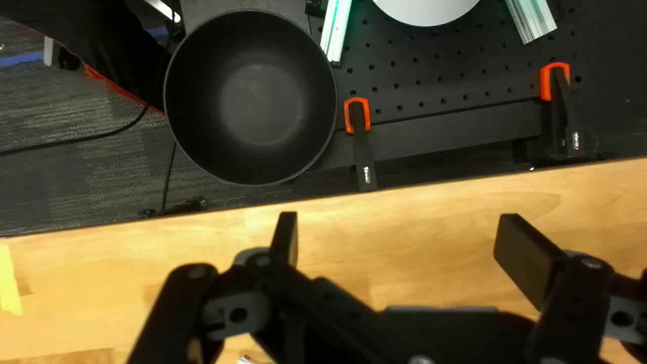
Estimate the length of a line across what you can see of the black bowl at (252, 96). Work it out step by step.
Physical span ≈ 20.4 cm
Edges: (164, 97), (336, 97)
Span in the image = 336 − 164 = 172 px
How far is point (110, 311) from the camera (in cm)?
45.8
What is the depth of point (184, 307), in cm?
9.3
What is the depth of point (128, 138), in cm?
138.9
